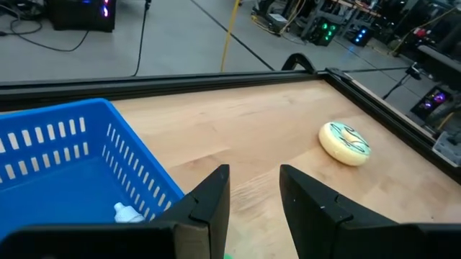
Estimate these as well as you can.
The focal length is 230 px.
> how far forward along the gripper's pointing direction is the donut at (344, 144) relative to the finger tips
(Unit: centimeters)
21.7 cm.
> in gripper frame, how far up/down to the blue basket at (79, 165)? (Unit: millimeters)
Down: 39 mm.
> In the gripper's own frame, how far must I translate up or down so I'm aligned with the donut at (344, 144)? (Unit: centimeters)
Down: 7.8 cm.
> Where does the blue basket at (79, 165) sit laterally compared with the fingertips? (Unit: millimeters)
Left: 142 mm.
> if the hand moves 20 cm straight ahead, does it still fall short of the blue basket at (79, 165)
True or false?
False.
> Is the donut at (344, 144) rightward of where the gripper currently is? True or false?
True.
